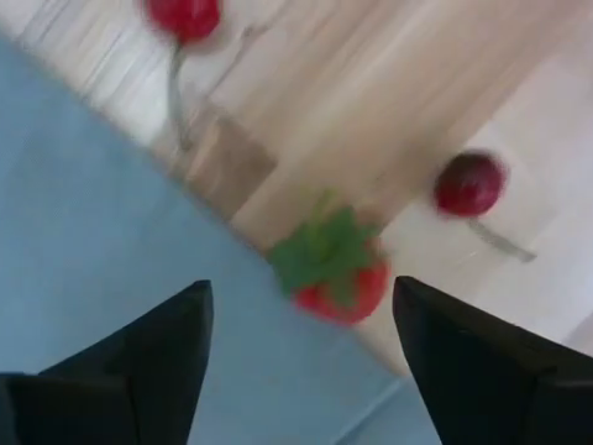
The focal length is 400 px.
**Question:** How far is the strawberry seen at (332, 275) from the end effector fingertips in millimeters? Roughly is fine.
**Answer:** approx. 28 millimeters

